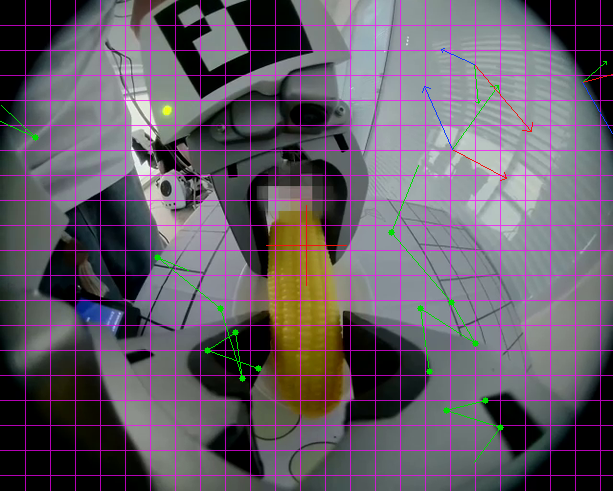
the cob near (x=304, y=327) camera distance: 0.078 meters.
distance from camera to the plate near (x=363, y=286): 0.140 meters.
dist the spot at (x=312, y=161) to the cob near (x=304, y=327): 0.113 meters.
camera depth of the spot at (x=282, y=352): 0.073 meters.
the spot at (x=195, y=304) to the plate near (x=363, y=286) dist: 0.171 meters.
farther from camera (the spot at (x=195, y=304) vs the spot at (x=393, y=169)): The spot at (x=393, y=169).
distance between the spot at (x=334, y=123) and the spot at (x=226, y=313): 0.171 meters.
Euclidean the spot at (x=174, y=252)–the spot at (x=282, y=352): 0.185 meters.
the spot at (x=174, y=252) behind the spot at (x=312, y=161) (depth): 0.053 meters.
